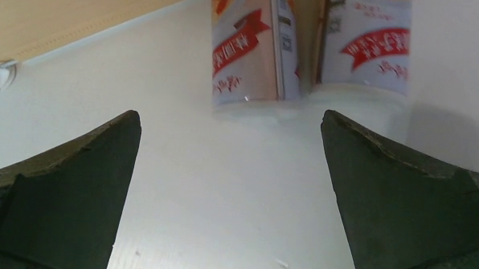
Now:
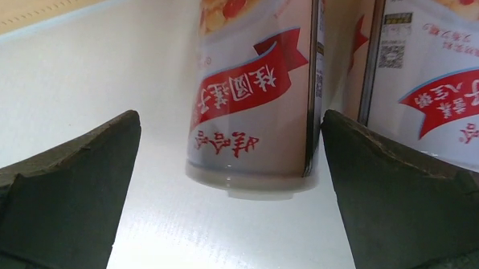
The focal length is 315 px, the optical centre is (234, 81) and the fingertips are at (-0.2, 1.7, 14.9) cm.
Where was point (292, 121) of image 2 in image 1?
[263, 65]
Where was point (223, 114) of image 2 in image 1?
[221, 69]
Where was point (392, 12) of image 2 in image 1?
out of view
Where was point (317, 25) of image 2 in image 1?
[277, 5]
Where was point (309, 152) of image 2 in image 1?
[280, 84]
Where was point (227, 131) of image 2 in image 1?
[224, 78]
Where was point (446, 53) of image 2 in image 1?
[366, 19]
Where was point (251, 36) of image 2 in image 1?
[231, 20]
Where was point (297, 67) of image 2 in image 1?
[262, 31]
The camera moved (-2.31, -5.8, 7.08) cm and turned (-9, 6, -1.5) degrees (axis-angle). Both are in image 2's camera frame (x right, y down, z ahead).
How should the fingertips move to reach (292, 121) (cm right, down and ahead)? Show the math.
Match in image 1: (263, 65)
Lens distortion: small
With the camera's turn undone = (263, 65) rotated by (9, -6, 1.5) degrees = (231, 15)
Shift in y = 15 - 121 = -106 px
Pixels from centre = 15 - 81 = -66 px
Depth = (focal length * move down - pixels from centre * move ahead) / shift = (315 * (-5.8) - (-66) * 7.08) / (-106) = (-1827 - (-467.28)) / (-106) = -1359.72 / (-106) = 12.8 cm
Right of the camera = (x - centre x) * depth / focal length = (292 - 234) * 12.8 / 315 = 2.4 cm
Down from the camera = (y - centre y) * depth / focal length = (121 - 81) * 12.8 / 315 = 1.6 cm
From the fingertips = (right, down, depth) - fingertips = (2.4, 1.6, 12.8) - (-0.2, 1.7, 14.9) = (2.6, -0.1, -2.1) cm
Between the fingers? maybe
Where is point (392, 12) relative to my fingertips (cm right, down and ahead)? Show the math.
Match in image 1: out of view, so can't triangulate
Estimated depth ≈ 14.3 cm
Right of the camera = (x - centre x) * depth / focal length = (392 - 234) * 14.3 / 315 = 7.2 cm
Down from the camera = (y - centre y) * depth / focal length = (12 - 81) * 14.3 / 315 = -3.1 cm
From the fingertips = (right, down, depth) - fingertips = (7.2, -3.1, 14.3) - (-0.2, 1.7, 14.9) = (7.4, -4.8, -0.6) cm
Between the fingers? no
